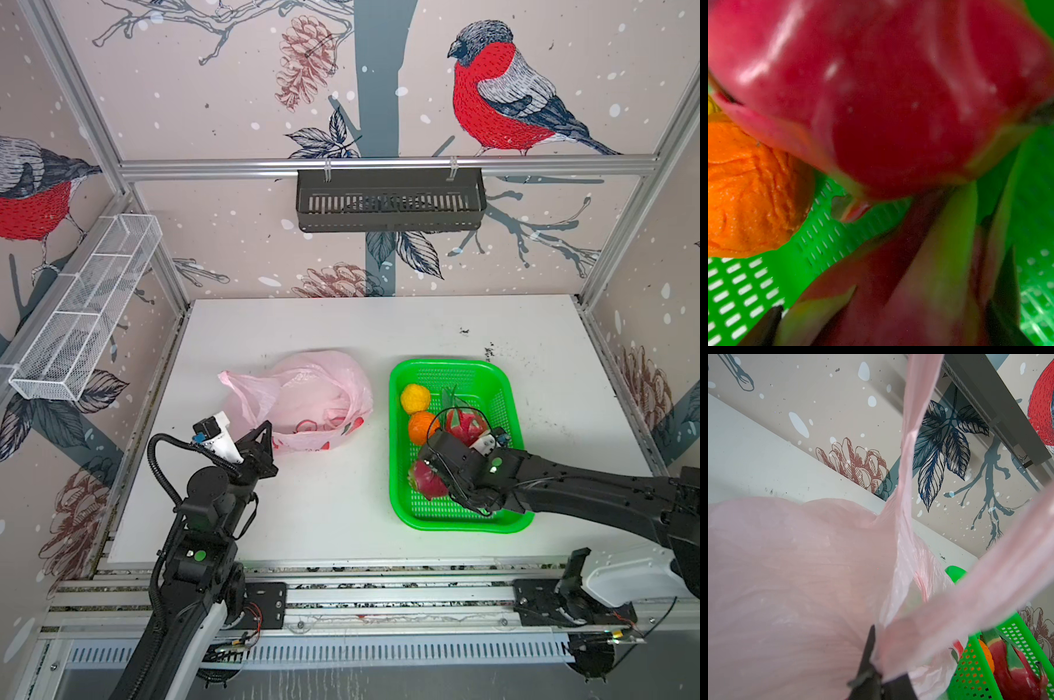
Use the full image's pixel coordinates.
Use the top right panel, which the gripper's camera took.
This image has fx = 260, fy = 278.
Prompt: Can you tell if the orange ball at x=734, y=187 is more than 7 inches away from the camera?
Response: No.

Prompt: Find which of pixel x=1033, y=37 and pixel x=752, y=338 lies farther from the camera.
Response: Pixel x=752, y=338 is the farther one.

Prompt: Judging from the image, how far is pixel x=828, y=201 from the orange ball at x=734, y=187 (inches)?
Response: I get 2.3 inches.

